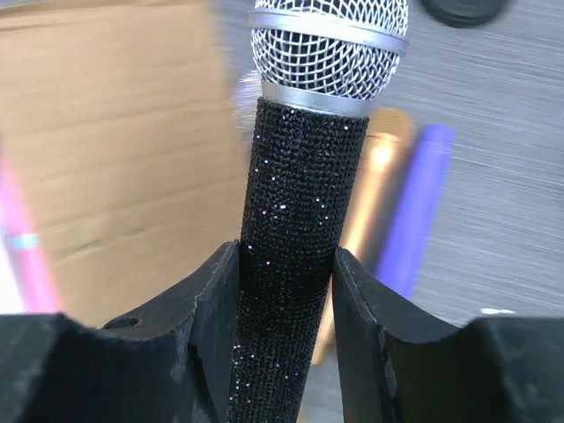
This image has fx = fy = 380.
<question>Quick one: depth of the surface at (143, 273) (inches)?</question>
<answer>It's 6.6in away.</answer>
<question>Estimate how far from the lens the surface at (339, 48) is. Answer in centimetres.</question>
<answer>About 10.2cm from the camera.</answer>
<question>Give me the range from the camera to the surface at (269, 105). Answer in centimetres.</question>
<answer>Roughly 11.6cm from the viewpoint.</answer>
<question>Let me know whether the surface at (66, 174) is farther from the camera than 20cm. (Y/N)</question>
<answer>N.</answer>
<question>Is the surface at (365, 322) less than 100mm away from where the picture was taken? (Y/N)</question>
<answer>Y.</answer>
